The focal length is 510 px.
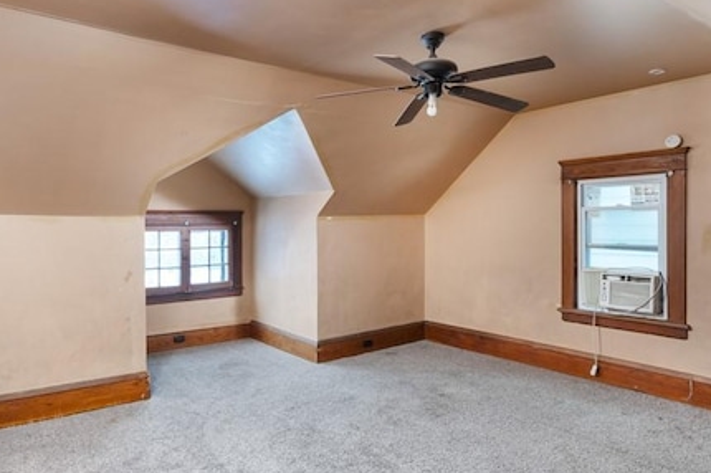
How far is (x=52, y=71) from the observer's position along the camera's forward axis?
2.99 meters

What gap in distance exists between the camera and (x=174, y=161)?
404cm

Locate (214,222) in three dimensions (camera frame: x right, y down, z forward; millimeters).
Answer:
(-1728, -165, 6204)

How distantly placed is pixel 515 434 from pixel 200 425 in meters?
2.26

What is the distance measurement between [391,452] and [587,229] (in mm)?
2949

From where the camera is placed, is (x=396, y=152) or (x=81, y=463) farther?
(x=396, y=152)

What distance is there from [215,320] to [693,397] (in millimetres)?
4917

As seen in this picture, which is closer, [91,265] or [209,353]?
[91,265]

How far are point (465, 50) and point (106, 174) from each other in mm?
2726

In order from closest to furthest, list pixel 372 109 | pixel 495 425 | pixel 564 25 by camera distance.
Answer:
pixel 564 25 → pixel 495 425 → pixel 372 109

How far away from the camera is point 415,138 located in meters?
4.97

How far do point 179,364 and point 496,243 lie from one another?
3622 millimetres

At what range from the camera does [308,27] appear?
2948 mm

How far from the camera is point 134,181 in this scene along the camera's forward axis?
13.1 feet

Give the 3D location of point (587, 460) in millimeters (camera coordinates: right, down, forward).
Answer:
(1444, 1398, 3175)

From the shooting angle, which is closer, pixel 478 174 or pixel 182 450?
pixel 182 450

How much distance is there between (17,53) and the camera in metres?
2.82

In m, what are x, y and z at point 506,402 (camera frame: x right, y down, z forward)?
(1.24, 1.37, 4.19)

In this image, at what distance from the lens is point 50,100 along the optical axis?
3.14m

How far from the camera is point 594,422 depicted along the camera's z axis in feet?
12.4

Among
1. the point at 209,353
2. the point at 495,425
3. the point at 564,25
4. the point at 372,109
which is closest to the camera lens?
the point at 564,25

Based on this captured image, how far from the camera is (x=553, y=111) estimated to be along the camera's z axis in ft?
16.7

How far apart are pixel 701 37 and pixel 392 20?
1.94m
